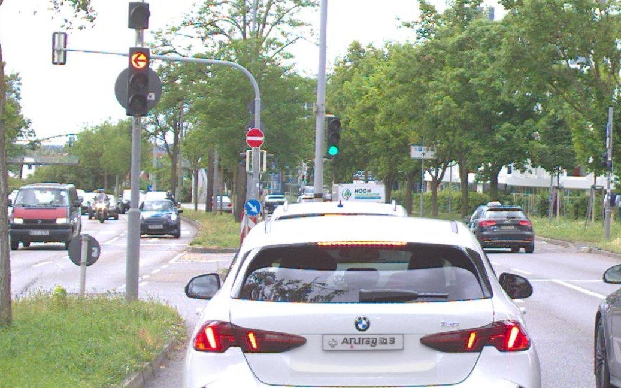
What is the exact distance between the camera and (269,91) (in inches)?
2789

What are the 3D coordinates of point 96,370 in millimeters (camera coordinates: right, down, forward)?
(-1636, 1347, 15778)

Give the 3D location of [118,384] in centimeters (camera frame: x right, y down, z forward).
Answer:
(-143, 141, 1535)

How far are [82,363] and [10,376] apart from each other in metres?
0.93

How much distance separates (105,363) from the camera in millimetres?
16097

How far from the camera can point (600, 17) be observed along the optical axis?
65537mm

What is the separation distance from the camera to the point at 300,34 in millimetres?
79328

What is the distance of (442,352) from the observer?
976cm

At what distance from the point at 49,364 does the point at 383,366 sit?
6580 millimetres

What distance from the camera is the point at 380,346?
31.9 feet

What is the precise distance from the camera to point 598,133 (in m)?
76.7

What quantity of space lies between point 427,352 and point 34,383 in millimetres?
5308

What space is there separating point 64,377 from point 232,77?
179 ft

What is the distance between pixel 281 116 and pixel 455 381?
58.2 meters

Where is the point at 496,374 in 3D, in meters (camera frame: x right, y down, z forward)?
(0.89, 0.85, 9.72)

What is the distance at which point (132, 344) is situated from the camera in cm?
1793

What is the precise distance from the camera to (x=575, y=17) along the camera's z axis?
6624 cm
